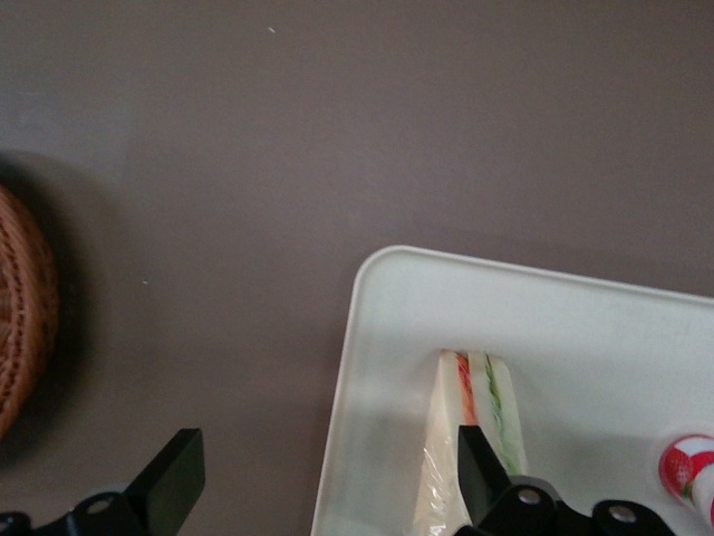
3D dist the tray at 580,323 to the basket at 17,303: 392 millimetres.
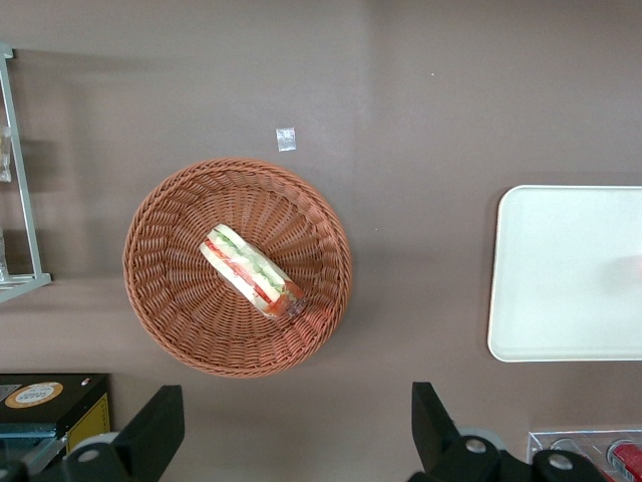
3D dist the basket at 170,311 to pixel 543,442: 606 millimetres.
